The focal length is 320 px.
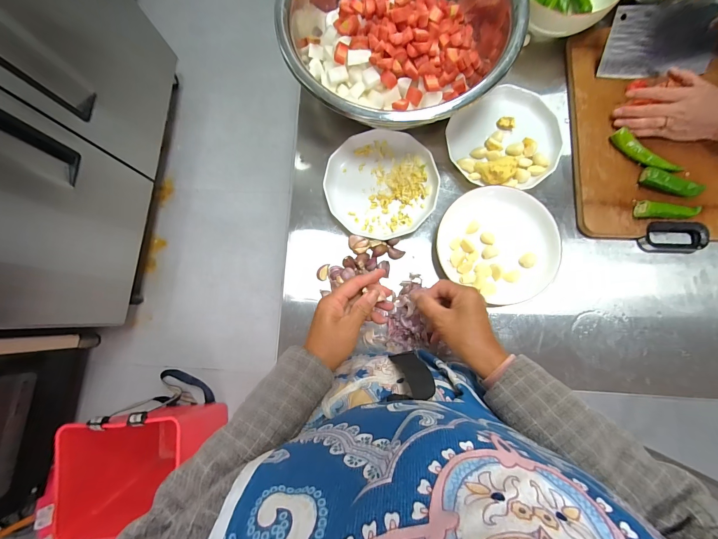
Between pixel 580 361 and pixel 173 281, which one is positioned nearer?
pixel 580 361

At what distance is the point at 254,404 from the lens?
1.108ft

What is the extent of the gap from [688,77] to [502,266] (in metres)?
0.434

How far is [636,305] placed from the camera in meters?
0.538

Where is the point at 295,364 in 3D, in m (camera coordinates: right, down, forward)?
(-0.072, 0.107, 0.358)

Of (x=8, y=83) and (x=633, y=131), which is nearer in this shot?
(x=633, y=131)

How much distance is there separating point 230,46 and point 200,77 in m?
0.196

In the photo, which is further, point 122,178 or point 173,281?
point 173,281

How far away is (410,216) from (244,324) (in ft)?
3.395

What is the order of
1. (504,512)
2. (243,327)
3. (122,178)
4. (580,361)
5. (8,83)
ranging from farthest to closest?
1. (243,327)
2. (122,178)
3. (8,83)
4. (580,361)
5. (504,512)

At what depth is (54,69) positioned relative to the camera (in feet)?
2.851

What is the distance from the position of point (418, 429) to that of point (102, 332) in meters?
1.584

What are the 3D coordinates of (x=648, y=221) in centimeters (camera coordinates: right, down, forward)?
(49.1, -8.1, 53.8)

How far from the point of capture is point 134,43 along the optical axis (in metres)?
1.237

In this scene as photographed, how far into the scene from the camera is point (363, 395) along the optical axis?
13.66 inches

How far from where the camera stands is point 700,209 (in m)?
0.523

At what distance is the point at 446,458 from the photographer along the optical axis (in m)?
0.172

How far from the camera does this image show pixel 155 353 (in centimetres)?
133.4

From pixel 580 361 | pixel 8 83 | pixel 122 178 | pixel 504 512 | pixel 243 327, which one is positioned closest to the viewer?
pixel 504 512

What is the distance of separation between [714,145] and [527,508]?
0.733 m

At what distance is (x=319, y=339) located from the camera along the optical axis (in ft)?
1.246

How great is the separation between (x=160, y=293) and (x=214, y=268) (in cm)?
24.7

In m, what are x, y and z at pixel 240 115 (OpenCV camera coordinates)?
(-0.534, -0.689, 1.425)
